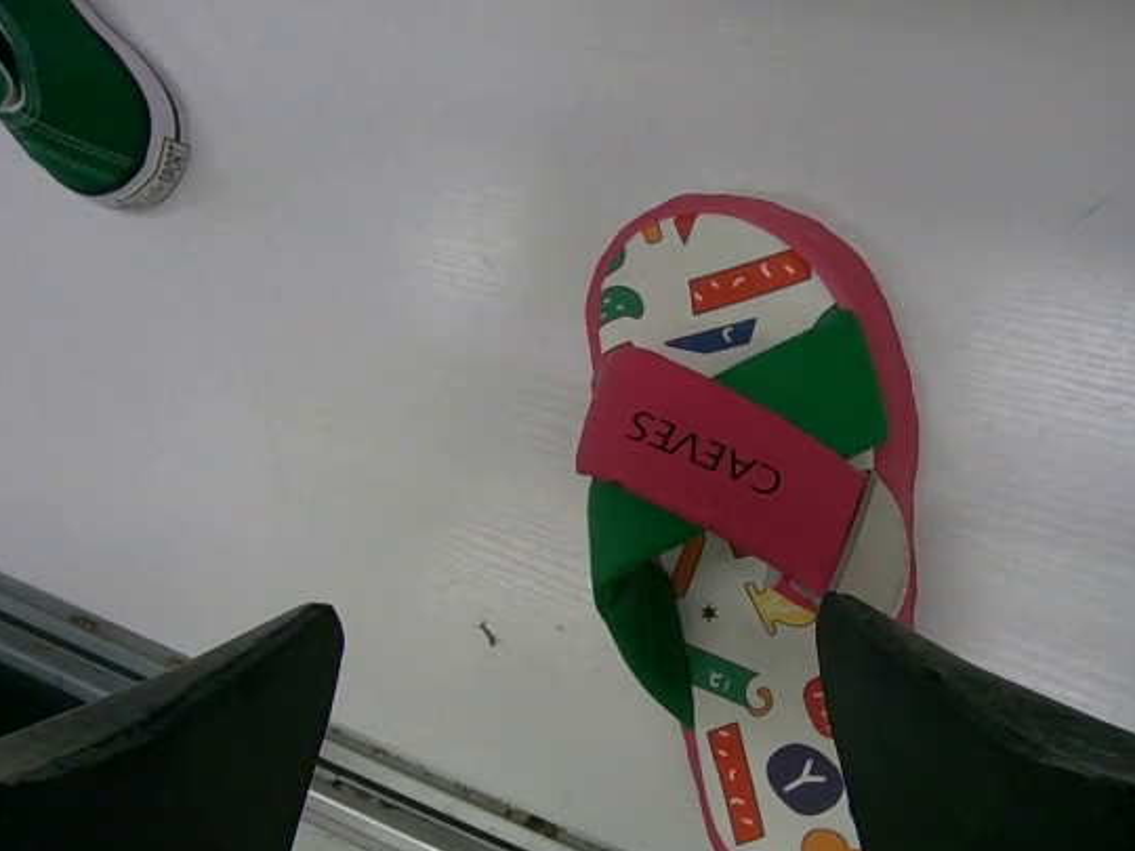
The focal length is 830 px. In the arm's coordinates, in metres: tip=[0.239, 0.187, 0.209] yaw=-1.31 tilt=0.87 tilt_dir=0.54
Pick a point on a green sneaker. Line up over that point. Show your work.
Green sneaker: at (70, 89)
Going straight down, the gripper lands at: (730, 543)
Error right in the picture ≈ -0.269 m
Error up in the picture ≈ 0.189 m
Picture right, in the arm's axes = (cos(yaw), sin(yaw)) = (cos(-1.31), sin(-1.31)) = (0.258, -0.966)
Picture up, in the arm's axes = (-sin(yaw), cos(yaw)) = (0.966, 0.258)
Move = error right × picture right + error up × picture up = -0.269 × (0.258, -0.966) + 0.189 × (0.966, 0.258) = (0.113, 0.309) m
New position = tip + move = (0.239, 0.187) + (0.113, 0.309) = (0.352, 0.496) m
Length of the move = √(0.113² + 0.309²) = 0.329 m
Lined up before the move (within 0.02 m)? 0.329 ≥ 0.02, so no
